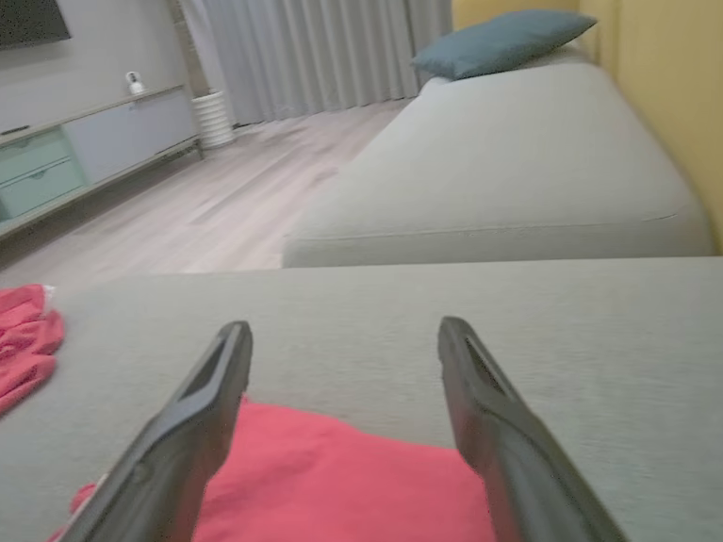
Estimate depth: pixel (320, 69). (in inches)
Estimated at 150.9 in.
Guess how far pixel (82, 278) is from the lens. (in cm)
167.2 cm from the camera.
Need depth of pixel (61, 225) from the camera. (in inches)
About 96.2 in from the camera.
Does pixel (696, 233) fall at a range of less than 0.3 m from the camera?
no
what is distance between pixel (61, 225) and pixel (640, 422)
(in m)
Close to 2.849 m.
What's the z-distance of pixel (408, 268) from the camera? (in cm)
46.7 cm from the camera.
